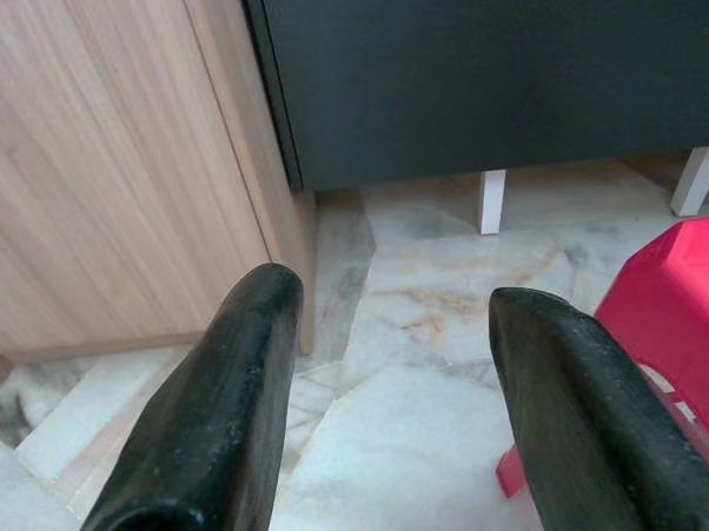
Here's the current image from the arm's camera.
1. What's the camera's distance to the spot at x=293, y=509 (inches)? Leave out the unit.
25.3
2. What's the camera's distance to the spot at x=193, y=227 (inches)? Leave out the unit.
24.4
3. What's the camera's distance to the spot at x=18, y=459 (inches)? Leave out the unit.
29.2
4. What's the camera's distance to the spot at x=372, y=519 (inches)? Leave out the unit.
24.4
5. What's the camera's distance to the spot at x=219, y=265 (inches)? Leave out the unit.
26.3
